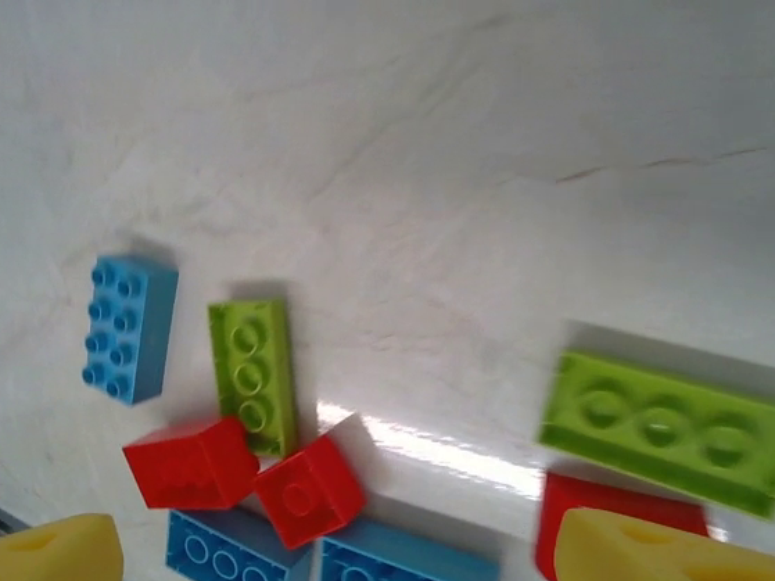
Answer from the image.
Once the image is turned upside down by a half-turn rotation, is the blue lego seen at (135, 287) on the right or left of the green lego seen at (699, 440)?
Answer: right
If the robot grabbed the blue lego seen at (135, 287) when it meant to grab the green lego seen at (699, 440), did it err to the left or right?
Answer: left
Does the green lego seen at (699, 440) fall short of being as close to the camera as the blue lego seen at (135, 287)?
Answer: no
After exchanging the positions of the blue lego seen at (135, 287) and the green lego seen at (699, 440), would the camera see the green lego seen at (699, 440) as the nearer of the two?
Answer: no
